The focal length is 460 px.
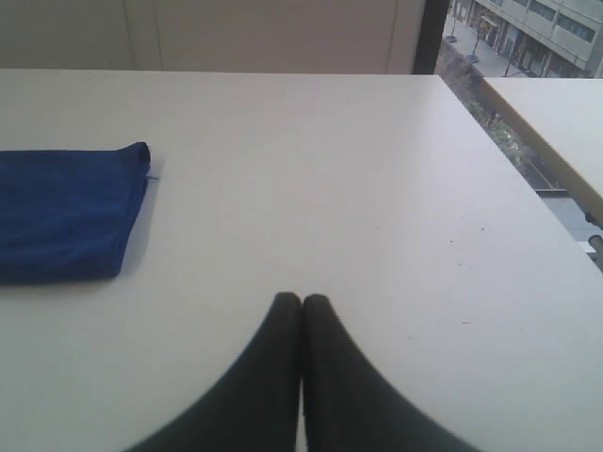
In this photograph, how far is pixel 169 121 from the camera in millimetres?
567

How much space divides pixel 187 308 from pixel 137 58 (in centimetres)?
57.1

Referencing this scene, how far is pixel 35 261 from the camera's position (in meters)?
0.342

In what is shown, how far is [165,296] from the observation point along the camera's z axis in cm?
33.4

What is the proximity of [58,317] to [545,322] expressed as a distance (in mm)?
331

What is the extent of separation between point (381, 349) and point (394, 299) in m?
0.046

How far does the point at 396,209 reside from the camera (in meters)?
0.426

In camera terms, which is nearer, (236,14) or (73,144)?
(73,144)

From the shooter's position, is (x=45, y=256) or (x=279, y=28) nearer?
(x=45, y=256)

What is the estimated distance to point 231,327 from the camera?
12.30 inches

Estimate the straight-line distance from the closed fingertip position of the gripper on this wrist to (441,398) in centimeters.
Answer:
19.1

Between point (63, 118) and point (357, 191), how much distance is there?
37.1 cm

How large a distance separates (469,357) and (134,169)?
1.099 feet

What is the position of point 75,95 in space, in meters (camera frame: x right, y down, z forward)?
(-0.298, -0.145, 0.622)

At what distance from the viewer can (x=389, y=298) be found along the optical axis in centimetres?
33.5

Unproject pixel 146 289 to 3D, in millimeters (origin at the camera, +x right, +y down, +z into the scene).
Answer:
(-112, 62, 339)

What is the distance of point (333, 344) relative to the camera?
9.0cm

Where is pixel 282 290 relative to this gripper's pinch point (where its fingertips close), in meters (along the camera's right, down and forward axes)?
(-0.013, 0.031, 0.220)

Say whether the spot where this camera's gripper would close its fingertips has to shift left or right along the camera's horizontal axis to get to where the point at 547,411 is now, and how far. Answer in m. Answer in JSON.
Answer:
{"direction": "right", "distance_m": 0.141}

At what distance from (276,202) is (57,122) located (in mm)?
305

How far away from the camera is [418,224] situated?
40.9 cm

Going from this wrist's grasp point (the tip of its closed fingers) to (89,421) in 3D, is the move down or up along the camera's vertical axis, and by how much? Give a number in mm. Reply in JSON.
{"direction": "down", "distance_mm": 88}

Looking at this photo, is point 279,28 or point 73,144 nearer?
point 73,144

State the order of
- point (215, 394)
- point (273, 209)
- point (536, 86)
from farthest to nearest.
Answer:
point (536, 86), point (273, 209), point (215, 394)

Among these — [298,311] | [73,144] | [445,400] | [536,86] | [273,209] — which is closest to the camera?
[298,311]

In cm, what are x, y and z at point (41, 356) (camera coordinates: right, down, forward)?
(-16.1, 9.4, 29.2)

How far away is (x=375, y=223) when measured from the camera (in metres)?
0.409
